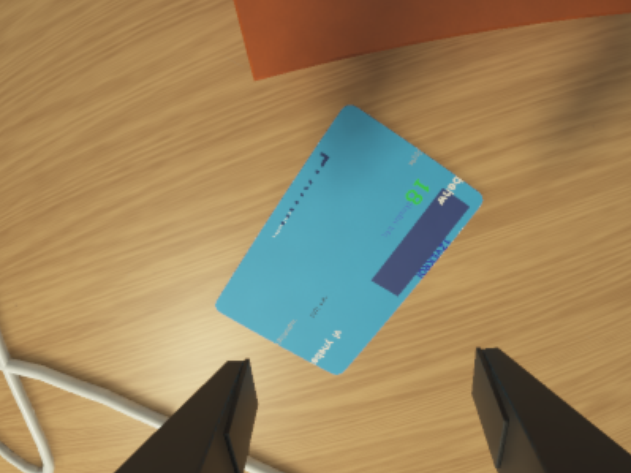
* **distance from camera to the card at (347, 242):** 162 millimeters
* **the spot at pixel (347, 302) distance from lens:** 171 millimeters
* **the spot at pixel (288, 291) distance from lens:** 171 millimeters
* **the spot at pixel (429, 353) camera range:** 179 millimeters
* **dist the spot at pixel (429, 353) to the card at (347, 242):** 55 millimeters
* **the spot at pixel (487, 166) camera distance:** 150 millimeters
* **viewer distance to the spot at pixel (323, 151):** 151 millimeters
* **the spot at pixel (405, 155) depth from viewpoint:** 149 millimeters
